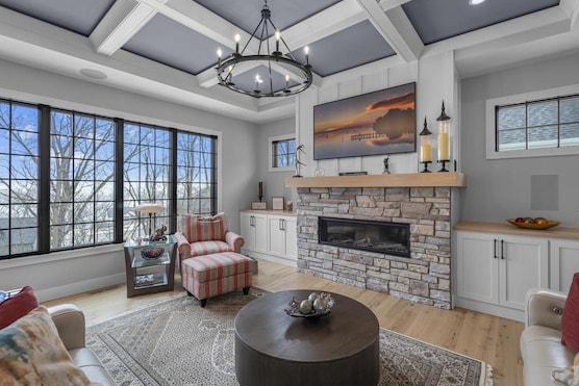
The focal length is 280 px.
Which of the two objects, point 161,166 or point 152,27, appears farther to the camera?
point 161,166

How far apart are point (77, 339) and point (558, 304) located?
9.16 ft

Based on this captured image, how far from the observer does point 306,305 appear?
77.1 inches

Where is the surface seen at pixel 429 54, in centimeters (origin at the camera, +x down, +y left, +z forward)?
(-160, -162, 318)

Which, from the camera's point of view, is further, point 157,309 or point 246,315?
point 157,309

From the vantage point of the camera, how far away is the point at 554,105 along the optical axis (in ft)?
9.99

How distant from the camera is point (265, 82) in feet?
13.7

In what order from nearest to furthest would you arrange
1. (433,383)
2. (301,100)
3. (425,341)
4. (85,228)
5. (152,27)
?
(433,383), (425,341), (152,27), (85,228), (301,100)

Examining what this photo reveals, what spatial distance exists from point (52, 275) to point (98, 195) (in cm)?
108

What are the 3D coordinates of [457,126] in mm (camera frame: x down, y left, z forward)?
(-788, -1987, 3261)

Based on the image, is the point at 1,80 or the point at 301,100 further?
the point at 301,100

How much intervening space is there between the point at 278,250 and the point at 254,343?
3.14 meters

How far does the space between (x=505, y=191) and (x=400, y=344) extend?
89.8 inches

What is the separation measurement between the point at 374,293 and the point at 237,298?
5.53ft

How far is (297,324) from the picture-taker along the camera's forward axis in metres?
1.90

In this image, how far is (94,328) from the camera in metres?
2.60

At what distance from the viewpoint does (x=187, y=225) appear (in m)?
3.93

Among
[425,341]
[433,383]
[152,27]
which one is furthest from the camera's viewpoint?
[152,27]

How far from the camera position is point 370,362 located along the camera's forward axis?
166cm

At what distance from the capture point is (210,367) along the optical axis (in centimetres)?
206

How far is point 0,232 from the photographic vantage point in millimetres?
3064

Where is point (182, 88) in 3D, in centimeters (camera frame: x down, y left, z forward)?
(-145, 149, 385)

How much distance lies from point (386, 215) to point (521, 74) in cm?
222
